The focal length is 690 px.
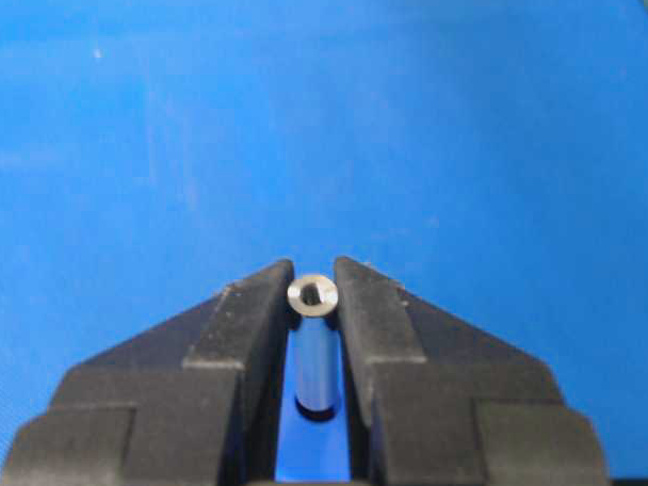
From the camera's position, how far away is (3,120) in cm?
29.1

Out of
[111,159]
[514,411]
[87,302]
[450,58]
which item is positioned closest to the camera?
[514,411]

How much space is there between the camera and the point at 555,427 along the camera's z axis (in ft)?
0.243

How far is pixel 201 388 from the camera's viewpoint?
0.080m

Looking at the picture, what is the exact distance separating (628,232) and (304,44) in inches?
6.68

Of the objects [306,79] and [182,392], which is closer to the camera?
[182,392]

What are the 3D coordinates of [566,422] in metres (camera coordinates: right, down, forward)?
(0.026, 0.019, 0.075)

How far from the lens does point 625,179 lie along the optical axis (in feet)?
1.008

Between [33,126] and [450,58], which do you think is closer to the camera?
[33,126]

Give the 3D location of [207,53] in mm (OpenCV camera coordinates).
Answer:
(-54, -88, 324)

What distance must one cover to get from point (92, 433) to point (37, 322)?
7.46 inches

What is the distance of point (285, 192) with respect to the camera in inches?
11.23

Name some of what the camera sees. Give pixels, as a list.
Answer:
- shaft [314,353]

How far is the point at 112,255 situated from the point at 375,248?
0.102 metres

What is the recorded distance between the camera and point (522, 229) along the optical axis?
0.287m

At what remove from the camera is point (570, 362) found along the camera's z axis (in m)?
0.257

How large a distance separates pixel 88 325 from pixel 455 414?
19.6cm

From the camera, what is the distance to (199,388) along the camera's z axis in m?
0.080
